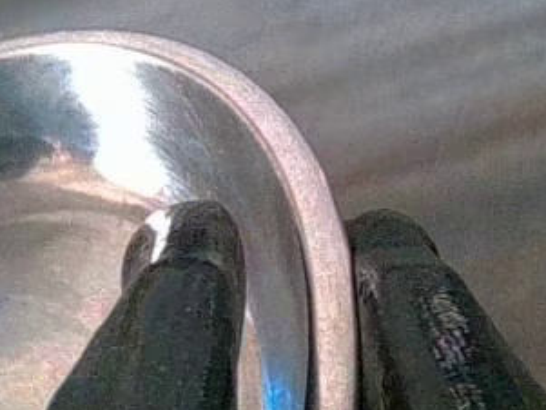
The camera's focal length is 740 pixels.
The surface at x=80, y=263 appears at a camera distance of 15.4 centimetres.
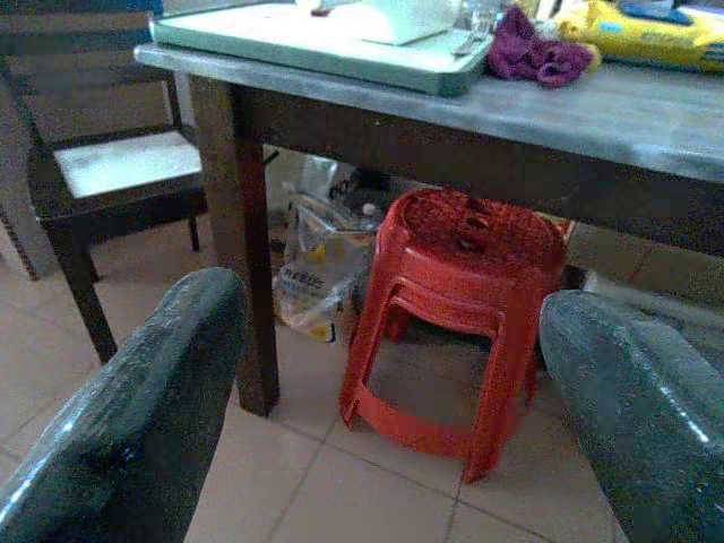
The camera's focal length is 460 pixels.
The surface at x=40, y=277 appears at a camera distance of 121.4 centimetres.
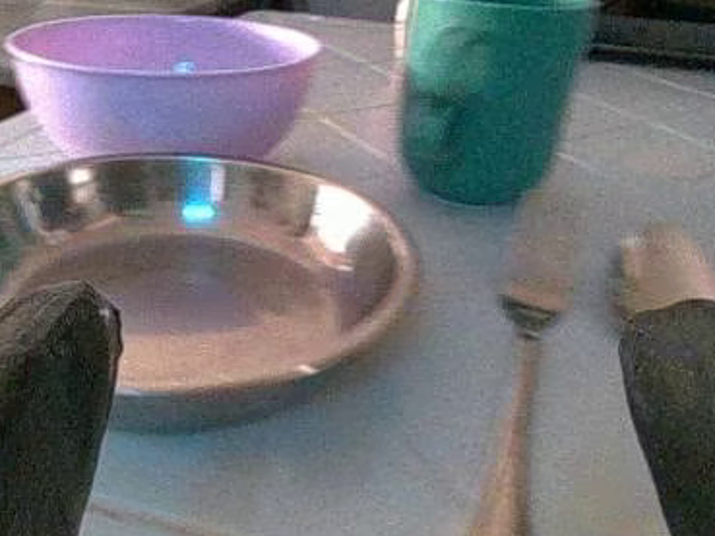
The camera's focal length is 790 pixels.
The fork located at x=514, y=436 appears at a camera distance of 21.8 centimetres.
